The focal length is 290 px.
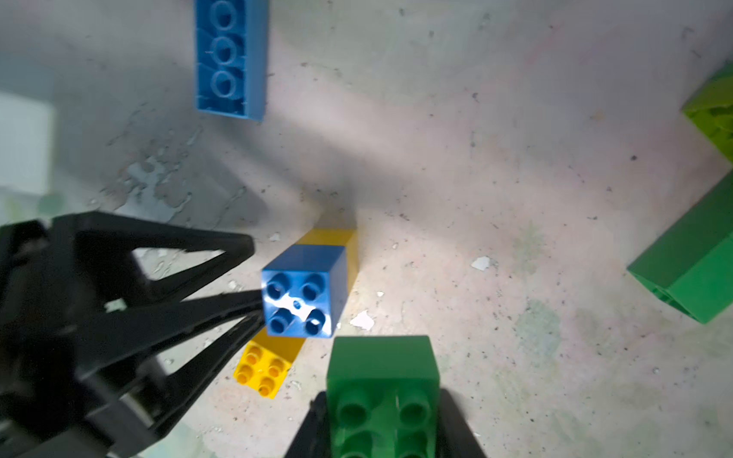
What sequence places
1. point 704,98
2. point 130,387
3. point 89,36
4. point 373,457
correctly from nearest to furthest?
point 373,457 < point 130,387 < point 704,98 < point 89,36

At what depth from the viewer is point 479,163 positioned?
18.8cm

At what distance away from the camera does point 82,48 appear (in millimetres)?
208

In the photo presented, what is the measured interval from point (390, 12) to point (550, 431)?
30.3 cm

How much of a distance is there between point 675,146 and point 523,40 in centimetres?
11.0

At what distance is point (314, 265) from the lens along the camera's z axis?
0.456ft

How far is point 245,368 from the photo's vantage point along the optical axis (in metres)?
0.20

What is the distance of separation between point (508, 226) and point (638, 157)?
0.09m

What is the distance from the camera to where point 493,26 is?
0.565ft

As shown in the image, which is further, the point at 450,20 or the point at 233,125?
the point at 233,125

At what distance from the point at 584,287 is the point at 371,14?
21.7cm

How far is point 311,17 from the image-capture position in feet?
0.61

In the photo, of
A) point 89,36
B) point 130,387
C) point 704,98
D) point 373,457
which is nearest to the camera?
point 373,457

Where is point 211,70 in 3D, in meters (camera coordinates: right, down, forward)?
(-0.090, -0.087, 0.176)

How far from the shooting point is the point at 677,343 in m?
0.19

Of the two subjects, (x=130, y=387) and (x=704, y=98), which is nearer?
(x=130, y=387)

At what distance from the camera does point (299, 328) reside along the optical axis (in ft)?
0.45

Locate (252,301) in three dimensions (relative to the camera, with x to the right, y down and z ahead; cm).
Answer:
(-5.6, 3.4, 14.6)

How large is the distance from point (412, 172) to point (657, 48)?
0.15m

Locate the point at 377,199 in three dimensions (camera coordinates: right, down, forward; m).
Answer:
(0.009, -0.019, 0.202)

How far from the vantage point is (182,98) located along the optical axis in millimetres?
206

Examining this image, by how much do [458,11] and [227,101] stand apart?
0.15 metres
